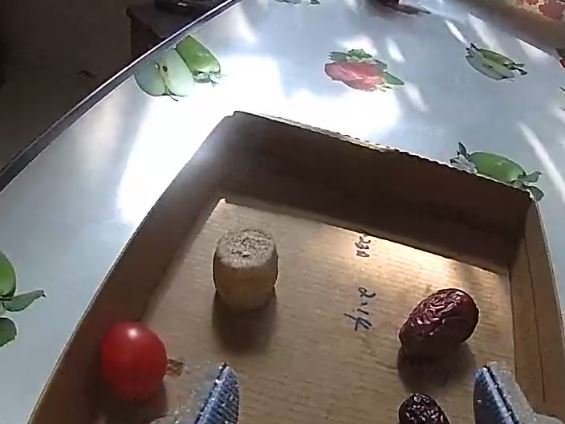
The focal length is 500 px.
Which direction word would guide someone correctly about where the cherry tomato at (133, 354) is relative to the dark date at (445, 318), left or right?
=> left
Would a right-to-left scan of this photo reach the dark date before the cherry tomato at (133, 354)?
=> yes
